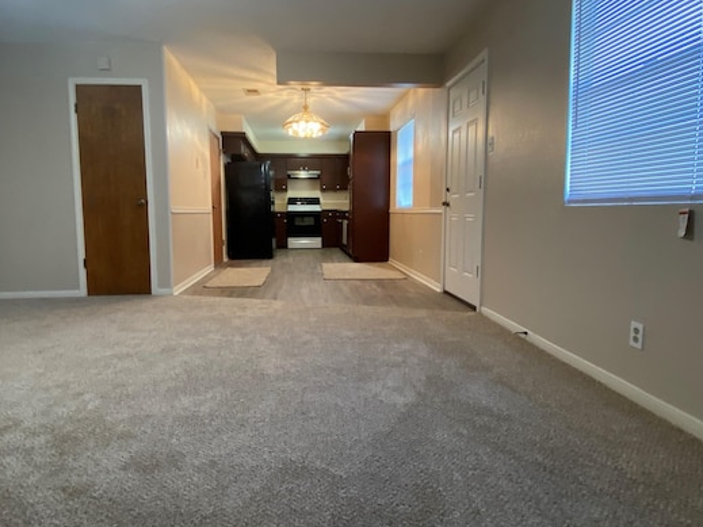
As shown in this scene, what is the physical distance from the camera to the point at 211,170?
5.57m

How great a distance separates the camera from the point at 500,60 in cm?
266

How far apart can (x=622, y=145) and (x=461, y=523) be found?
1.66m

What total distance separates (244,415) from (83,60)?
3.72 meters

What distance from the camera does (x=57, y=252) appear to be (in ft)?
11.6

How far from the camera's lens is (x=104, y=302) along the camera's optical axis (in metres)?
3.33

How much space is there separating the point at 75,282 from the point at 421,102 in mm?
4180

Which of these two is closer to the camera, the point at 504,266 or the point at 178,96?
the point at 504,266

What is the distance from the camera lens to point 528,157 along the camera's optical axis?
2362 mm

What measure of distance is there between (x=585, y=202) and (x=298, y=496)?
1838 mm

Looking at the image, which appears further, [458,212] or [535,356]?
[458,212]

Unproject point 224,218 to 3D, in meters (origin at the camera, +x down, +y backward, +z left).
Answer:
(-0.79, -6.51, 2.23)

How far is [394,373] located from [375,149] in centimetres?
456

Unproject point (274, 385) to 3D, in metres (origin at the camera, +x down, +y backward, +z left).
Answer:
(0.55, -1.74, 0.35)

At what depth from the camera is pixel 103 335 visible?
2.44m

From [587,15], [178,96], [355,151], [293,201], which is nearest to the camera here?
[587,15]

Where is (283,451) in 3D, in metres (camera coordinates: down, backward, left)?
(0.61, -1.25, 0.22)

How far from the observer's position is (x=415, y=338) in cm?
245

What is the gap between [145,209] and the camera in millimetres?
3567

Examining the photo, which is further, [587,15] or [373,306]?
[373,306]

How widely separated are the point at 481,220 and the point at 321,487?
2435 millimetres

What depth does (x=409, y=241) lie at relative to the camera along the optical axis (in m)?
5.03

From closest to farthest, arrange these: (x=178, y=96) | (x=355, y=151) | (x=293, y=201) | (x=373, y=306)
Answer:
(x=373, y=306), (x=178, y=96), (x=355, y=151), (x=293, y=201)
